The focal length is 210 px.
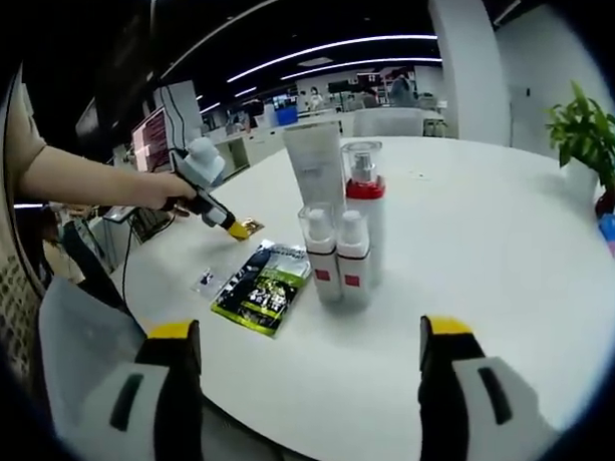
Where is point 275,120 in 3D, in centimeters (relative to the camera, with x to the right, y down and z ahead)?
(-46.4, -157.4, 270.9)

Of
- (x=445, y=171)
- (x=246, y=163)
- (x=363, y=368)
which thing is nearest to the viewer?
(x=363, y=368)

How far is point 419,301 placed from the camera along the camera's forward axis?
0.693 feet

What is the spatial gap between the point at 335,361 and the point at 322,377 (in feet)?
0.071

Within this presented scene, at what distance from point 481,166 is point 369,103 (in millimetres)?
3481

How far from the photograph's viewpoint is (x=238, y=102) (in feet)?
15.324

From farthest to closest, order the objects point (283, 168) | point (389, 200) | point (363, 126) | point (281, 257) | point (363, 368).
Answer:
1. point (363, 126)
2. point (283, 168)
3. point (389, 200)
4. point (281, 257)
5. point (363, 368)

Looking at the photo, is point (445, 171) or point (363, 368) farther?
point (445, 171)

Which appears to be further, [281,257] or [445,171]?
[445,171]

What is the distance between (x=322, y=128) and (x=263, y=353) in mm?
242

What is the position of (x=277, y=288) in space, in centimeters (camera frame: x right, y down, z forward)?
(-4.1, 7.8, 27.5)

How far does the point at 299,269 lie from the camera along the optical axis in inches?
11.81

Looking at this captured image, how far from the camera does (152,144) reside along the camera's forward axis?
0.552 metres

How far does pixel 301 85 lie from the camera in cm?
468.4

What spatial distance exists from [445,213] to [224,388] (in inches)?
17.15

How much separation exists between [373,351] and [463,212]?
0.313 m

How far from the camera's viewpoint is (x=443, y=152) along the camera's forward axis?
0.626m

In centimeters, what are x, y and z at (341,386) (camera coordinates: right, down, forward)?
(3.1, 14.5, 15.4)

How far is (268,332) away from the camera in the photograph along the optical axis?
22.1 cm

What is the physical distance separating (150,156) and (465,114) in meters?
2.789

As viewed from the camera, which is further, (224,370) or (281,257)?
(281,257)

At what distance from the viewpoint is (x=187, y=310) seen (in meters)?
0.271

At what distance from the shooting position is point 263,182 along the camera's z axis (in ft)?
2.217
